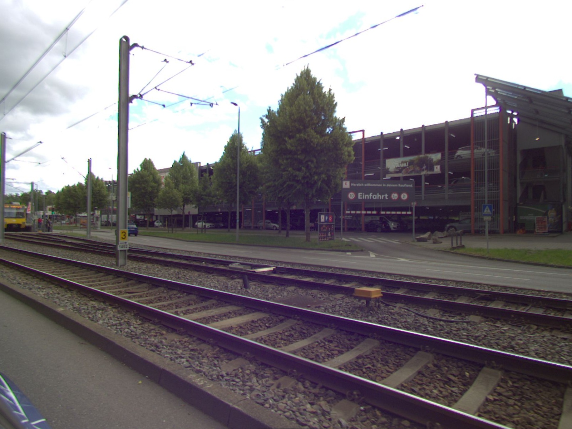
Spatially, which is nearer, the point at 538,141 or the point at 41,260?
the point at 41,260

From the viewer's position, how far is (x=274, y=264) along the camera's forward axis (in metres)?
12.1

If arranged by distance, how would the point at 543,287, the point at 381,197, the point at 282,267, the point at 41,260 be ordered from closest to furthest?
the point at 543,287
the point at 282,267
the point at 41,260
the point at 381,197

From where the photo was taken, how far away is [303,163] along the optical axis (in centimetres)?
2585

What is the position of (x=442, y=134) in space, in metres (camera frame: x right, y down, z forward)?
(17.05, -8.41, 38.48)

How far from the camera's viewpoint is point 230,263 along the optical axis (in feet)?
39.2

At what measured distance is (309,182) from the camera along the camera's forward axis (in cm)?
2565

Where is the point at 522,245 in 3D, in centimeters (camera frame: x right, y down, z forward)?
(1410, 180, 2101)

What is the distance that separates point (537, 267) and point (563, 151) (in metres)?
28.3

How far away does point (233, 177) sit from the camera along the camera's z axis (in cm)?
3441

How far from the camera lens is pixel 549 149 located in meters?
36.0

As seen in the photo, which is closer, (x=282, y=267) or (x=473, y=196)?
(x=282, y=267)

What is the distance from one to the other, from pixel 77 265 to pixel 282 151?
17.3 metres

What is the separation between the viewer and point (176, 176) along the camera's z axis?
166 feet

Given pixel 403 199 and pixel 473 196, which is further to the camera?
pixel 473 196

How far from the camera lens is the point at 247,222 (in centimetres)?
5461

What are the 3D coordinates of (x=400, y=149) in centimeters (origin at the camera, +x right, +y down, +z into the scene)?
(1476, -808, 4564)

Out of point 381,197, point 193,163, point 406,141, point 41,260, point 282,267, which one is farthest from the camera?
point 193,163

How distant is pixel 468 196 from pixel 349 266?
26.7 m

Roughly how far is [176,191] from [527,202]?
4148cm

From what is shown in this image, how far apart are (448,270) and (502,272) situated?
177cm

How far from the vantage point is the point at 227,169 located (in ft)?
115

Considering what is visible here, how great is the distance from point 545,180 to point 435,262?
27614 millimetres
